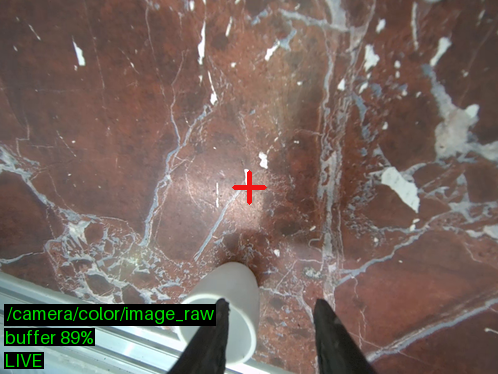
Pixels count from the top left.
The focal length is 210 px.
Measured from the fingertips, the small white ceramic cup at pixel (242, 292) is 23 mm away.
